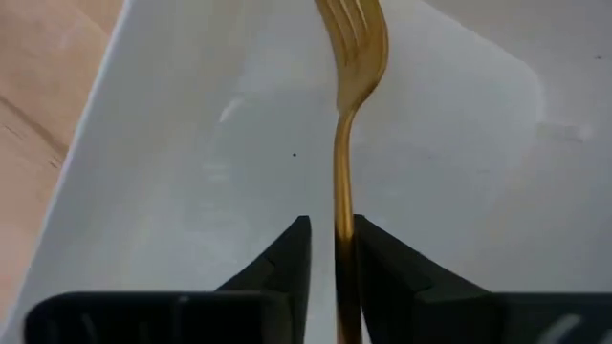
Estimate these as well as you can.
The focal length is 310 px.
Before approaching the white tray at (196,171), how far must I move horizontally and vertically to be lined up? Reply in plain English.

To face the white tray head-on, the hand should translate 5.5 centimeters to the left and 1.1 centimeters up.

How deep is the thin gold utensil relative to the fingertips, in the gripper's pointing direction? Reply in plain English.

The approach-axis offset between the TCP and the thin gold utensil is 3.3 centimeters.

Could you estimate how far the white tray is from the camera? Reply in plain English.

Relative to the camera, the white tray sits at a depth of 13.0 centimeters.

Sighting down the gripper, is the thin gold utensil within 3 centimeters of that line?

nope

